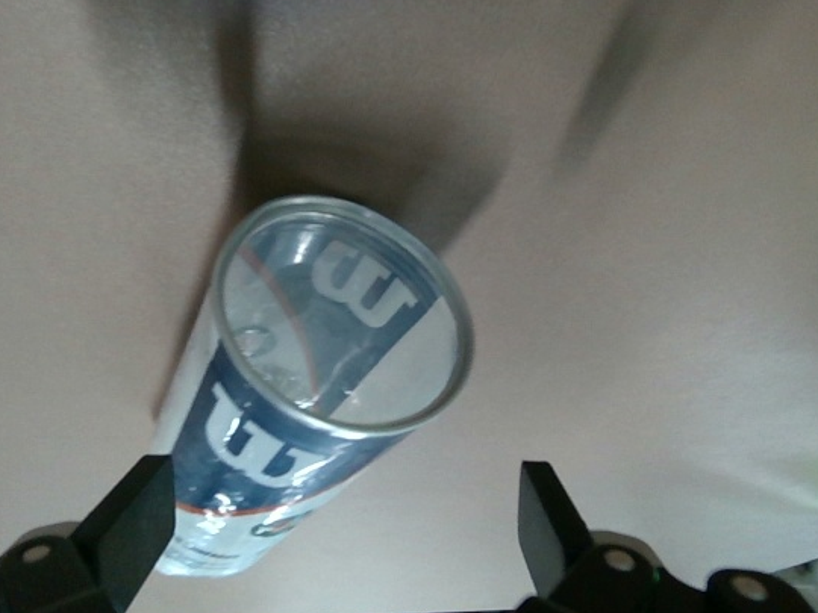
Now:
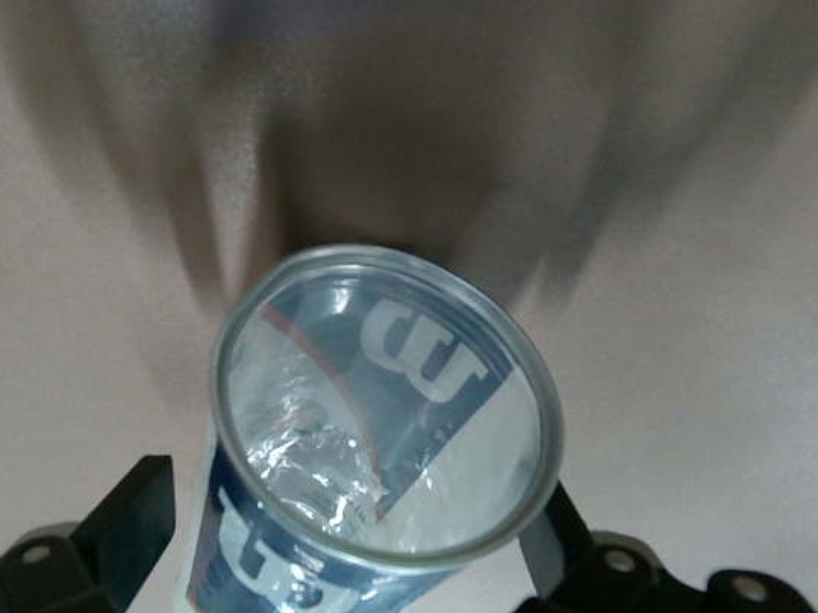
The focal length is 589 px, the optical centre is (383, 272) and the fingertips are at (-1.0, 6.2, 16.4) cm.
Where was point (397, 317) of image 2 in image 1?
[344, 256]
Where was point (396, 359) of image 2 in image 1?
[340, 291]
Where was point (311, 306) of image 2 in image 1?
[276, 245]
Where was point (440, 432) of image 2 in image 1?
[373, 349]
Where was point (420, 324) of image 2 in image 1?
[363, 262]
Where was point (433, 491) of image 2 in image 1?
[361, 404]
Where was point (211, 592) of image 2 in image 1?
[190, 477]
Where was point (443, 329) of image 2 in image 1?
[382, 267]
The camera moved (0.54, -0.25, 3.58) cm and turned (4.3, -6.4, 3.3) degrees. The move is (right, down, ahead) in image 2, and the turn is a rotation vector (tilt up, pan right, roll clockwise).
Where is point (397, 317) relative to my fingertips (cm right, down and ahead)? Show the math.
Match in image 1: (344, 256)
Lens distortion: small
Without the rotation = (344, 256) rotated by (-4.3, 6.4, -3.3) degrees = (410, 301)
Shift in y = 301 - 317 = -16 px
Pixels from centre = 301 - 272 = 29 px
Depth = (focal length * move down - pixels from centre * move ahead) / shift = (589 * (-0.25) - 29 * 3.58) / (-16) = (-147.25 - 103.82) / (-16) = -251.07 / (-16) = 15.7 cm
Right of the camera = (x - centre x) * depth / focal length = (397 - 383) * 15.7 / 589 = 0.4 cm
Down from the camera = (y - centre y) * depth / focal length = (317 - 272) * 15.7 / 589 = 1.2 cm
From the fingertips = (right, down, depth) - fingertips = (0.4, 1.2, 15.7) - (-1.0, 6.2, 16.4) = (1.4, -5.0, -0.7) cm
Between the fingers? no
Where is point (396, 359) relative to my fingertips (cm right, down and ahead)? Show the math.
Match in image 1: (340, 291)
Lens distortion: small
Without the rotation = (340, 291) rotated by (-4.3, 6.4, -3.3) degrees = (408, 336)
Shift in y = 336 - 359 = -23 px
Pixels from centre = 336 - 272 = 64 px
Depth = (focal length * move down - pixels from centre * move ahead) / shift = (589 * (-0.25) - 64 * 3.58) / (-23) = (-147.25 - 229.12) / (-23) = -376.37 / (-23) = 16.4 cm
Right of the camera = (x - centre x) * depth / focal length = (396 - 383) * 16.4 / 589 = 0.4 cm
Down from the camera = (y - centre y) * depth / focal length = (359 - 272) * 16.4 / 589 = 2.4 cm
From the fingertips = (right, down, depth) - fingertips = (0.4, 2.4, 16.4) - (-1.0, 6.2, 16.4) = (1.4, -3.8, 0.0) cm
Between the fingers? no
